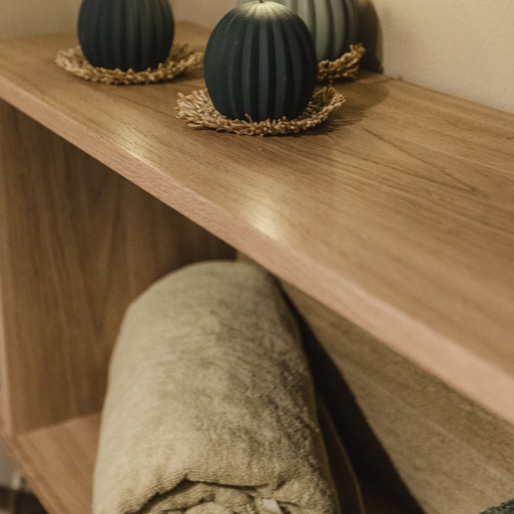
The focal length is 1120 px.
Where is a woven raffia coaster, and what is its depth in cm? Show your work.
Position in the image: (216, 121)
Endpoints: (178, 115), (341, 104)
Span in pixels = sqrt((341 - 178)^2 + (115 - 104)^2) = 163 px
Actual span: about 11.1 cm
Distance from the camera = focal length * actual span / span in pixels = 1120 * 11.1 / 163 = 76.3 cm
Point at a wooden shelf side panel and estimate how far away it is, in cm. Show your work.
Position in the image: (67, 263)
Endpoints: (61, 138), (71, 415)
Span in pixels = sqrt((71 - 61)^2 + (415 - 138)^2) = 277 px
Actual span: about 25.9 cm
Distance from the camera = focal length * actual span / span in pixels = 1120 * 25.9 / 277 = 104.7 cm
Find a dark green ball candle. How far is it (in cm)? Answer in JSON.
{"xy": [260, 61], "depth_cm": 72.1}
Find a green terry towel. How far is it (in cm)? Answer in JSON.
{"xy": [215, 468], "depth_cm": 77.1}
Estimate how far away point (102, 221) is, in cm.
104.5
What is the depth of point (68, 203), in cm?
102.0
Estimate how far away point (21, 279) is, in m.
1.02
